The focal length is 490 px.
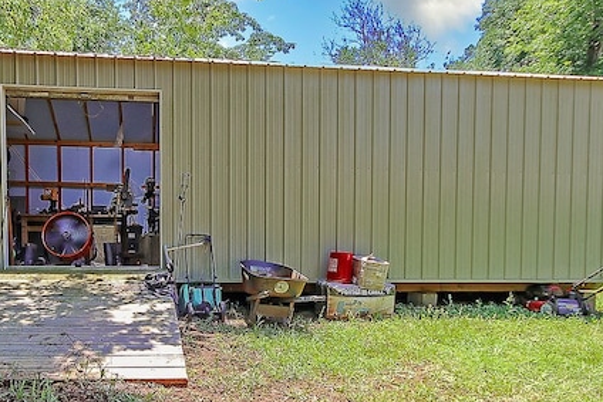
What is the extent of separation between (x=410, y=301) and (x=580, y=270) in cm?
217

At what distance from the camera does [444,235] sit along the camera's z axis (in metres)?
6.13

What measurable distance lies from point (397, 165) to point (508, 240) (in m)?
1.68

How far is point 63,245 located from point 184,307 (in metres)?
1.98

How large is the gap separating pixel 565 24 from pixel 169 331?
39.2 feet

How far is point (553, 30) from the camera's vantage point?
40.1 ft

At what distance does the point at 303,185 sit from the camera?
566cm

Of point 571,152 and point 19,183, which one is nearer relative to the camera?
point 571,152

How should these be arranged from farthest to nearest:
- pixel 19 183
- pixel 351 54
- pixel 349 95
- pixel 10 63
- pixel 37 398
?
pixel 351 54
pixel 19 183
pixel 349 95
pixel 10 63
pixel 37 398

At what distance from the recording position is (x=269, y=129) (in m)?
5.50

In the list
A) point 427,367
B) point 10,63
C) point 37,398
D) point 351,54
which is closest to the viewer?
point 37,398

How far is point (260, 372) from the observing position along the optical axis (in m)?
3.55

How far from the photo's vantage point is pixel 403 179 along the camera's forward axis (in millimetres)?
5951

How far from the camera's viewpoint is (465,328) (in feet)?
16.9

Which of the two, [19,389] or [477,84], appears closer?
[19,389]

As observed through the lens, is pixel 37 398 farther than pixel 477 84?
No

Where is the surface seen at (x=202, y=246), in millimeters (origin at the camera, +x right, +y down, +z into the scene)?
(-1104, 502, 5389)

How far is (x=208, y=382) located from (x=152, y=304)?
4.37ft

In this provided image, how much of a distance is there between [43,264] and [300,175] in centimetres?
336

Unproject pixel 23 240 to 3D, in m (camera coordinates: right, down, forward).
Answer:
(-3.98, 0.58, 6.66)

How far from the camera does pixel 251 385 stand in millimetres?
3280

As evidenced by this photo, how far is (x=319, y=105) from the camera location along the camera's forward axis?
5.63 m

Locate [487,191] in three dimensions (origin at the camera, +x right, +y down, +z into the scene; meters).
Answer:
(2.20, -0.13, 6.20)
